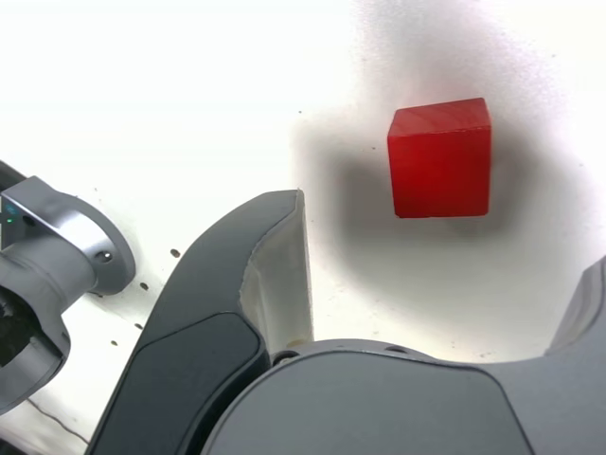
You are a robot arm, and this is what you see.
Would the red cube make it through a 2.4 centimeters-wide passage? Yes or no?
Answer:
No.
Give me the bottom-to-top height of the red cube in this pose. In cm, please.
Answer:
~4.0 centimeters.
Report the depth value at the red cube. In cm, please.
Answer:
~15.1 centimeters.
